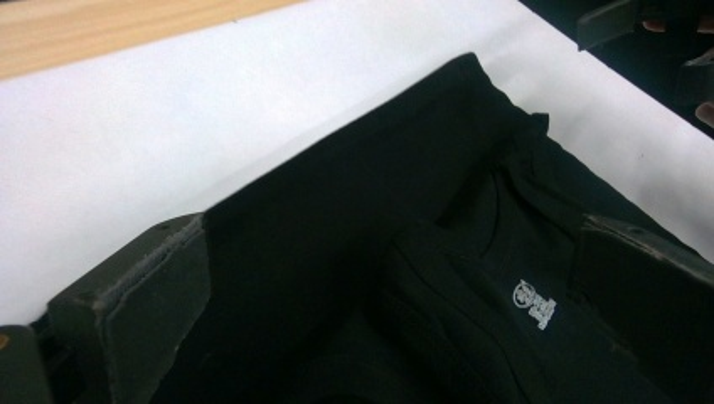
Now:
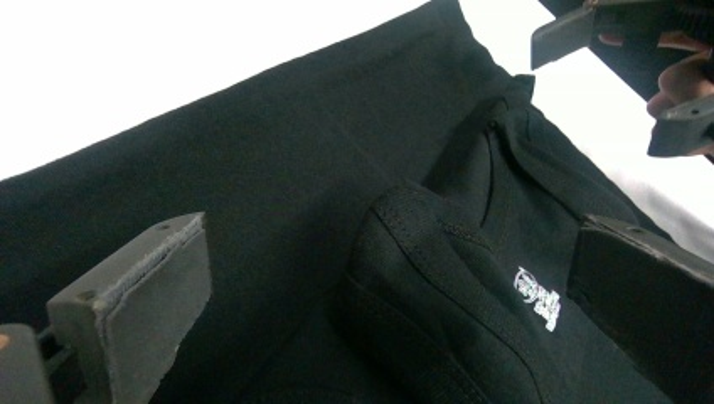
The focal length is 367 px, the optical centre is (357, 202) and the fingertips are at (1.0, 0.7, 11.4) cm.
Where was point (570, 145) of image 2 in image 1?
[582, 174]
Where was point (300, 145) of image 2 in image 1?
[345, 193]
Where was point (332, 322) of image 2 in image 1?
[366, 315]
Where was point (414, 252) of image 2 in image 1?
[421, 269]
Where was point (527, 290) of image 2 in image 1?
[525, 298]
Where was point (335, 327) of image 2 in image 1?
[371, 322]
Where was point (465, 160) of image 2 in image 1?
[473, 197]
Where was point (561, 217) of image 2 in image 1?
[563, 238]
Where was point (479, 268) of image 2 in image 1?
[470, 279]
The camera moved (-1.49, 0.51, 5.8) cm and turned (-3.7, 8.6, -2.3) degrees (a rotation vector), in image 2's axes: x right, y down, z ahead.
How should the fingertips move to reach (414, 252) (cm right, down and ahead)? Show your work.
In image 1: (421, 269)
Lens distortion: small
With the camera's turn undone = (421, 269) rotated by (3.7, -8.6, 2.3) degrees = (363, 245)
Shift in x = 363 - 414 = -51 px
Pixels from centre = 363 - 357 = 6 px
Depth = (focal length × move right - pixels from centre × move ahead) / shift = (367 × (-1.49) - 6 × 5.8) / (-51) = (-546.83 - 34.8) / (-51) = -581.63 / (-51) = 11.4 cm
Right of the camera = (x - centre x) × depth / focal length = (414 - 357) × 11.4 / 367 = 1.8 cm
Down from the camera = (y - centre y) × depth / focal length = (252 - 202) × 11.4 / 367 = 1.6 cm
Offset = (right, down, depth) - fingertips = (1.8, 1.6, 11.4) - (1.0, 0.7, 11.4) = (0.8, 0.9, 0.0) cm
Between the fingers? yes
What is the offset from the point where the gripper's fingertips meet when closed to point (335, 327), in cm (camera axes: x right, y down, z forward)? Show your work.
In image 1: (371, 322)
Lens distortion: small
With the camera's turn undone = (371, 322) rotated by (3.7, -8.6, 2.3) degrees = (312, 296)
Shift in y = 296 - 327 = -31 px
Pixels from centre = 296 - 202 = 94 px
Depth = (focal length × move down - pixels from centre × move ahead) / shift = (367 × 0.51 - 94 × 5.8) / (-31) = (187.17 - 545.2) / (-31) = -358.03 / (-31) = 11.5 cm
Right of the camera = (x - centre x) × depth / focal length = (335 - 357) × 11.5 / 367 = -0.7 cm
Down from the camera = (y - centre y) × depth / focal length = (327 - 202) × 11.5 / 367 = 3.9 cm
Offset = (right, down, depth) - fingertips = (-0.7, 3.9, 11.5) - (1.0, 0.7, 11.4) = (-1.7, 3.2, 0.1) cm
Between the fingers? no
